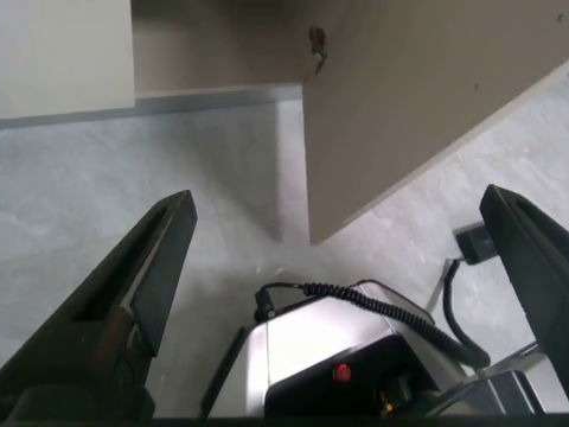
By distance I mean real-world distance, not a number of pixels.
Pixel column 209, row 205 from pixel column 382, row 249, distance?

About 432mm, straight-line.

Is it pixel column 147, row 159 or pixel column 523, row 148 that's closer to the camera?

It's pixel column 147, row 159.

what depth is pixel column 178, row 76 at

Depth: 782mm.

